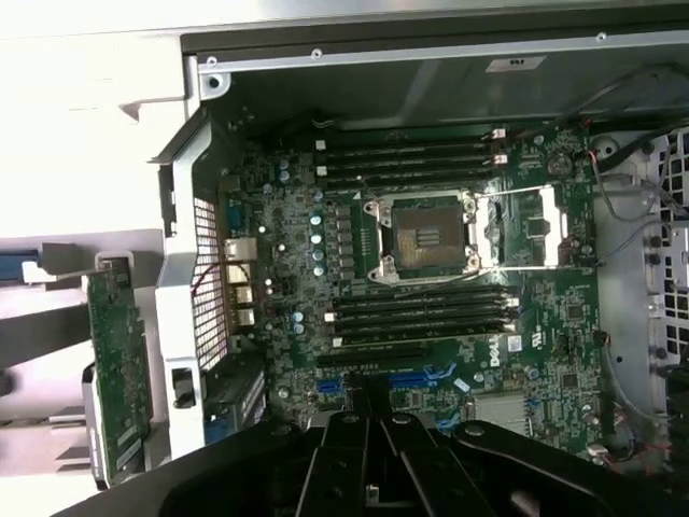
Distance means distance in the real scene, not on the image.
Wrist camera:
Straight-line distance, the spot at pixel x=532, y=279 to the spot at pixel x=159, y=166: 0.30 m.
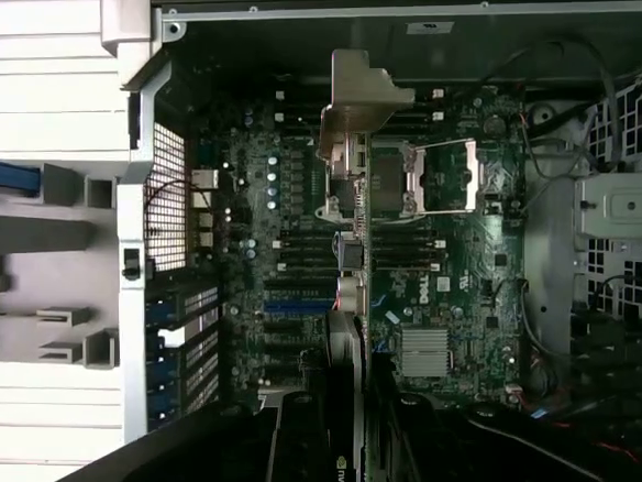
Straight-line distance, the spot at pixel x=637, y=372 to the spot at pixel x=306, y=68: 0.36 m.
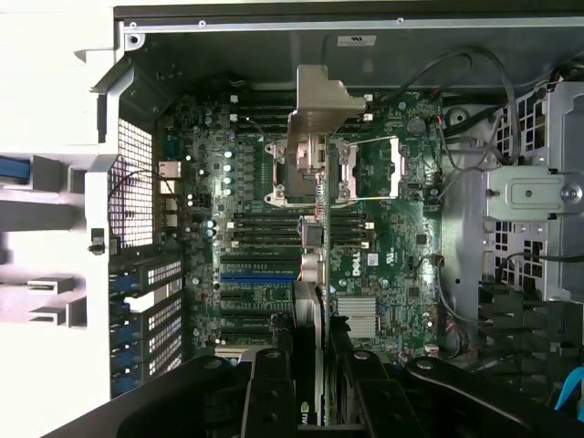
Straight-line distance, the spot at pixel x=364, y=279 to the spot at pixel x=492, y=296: 0.13 m.
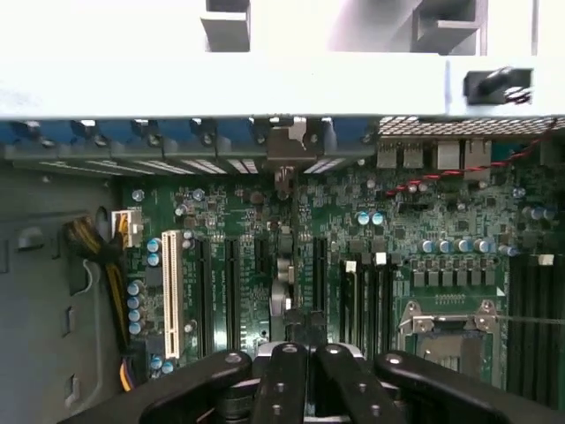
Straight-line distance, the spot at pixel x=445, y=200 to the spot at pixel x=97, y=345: 0.25 m.
